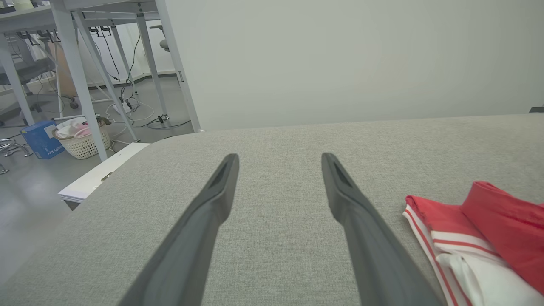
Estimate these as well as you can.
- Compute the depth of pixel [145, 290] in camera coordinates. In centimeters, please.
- Approximately 4.9cm
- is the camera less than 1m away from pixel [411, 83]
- Yes
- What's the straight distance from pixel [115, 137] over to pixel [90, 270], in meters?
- Approximately 1.496m
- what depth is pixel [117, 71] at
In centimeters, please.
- Approximately 236.0cm
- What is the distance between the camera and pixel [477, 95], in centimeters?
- Approximately 62.5cm
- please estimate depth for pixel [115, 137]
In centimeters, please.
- Approximately 141.5cm
